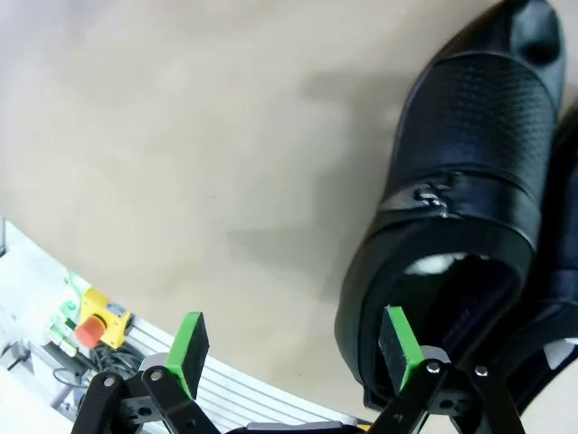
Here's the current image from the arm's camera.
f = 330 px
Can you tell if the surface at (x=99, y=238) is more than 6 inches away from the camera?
Yes
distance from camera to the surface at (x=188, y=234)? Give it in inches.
10 inches, roughly.
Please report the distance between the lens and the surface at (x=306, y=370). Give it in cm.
I'd say 28 centimetres.
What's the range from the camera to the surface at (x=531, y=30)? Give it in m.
I'd say 0.13 metres.
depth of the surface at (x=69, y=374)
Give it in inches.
About 21 inches from the camera.
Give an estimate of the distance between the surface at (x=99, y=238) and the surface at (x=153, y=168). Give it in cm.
~9 centimetres
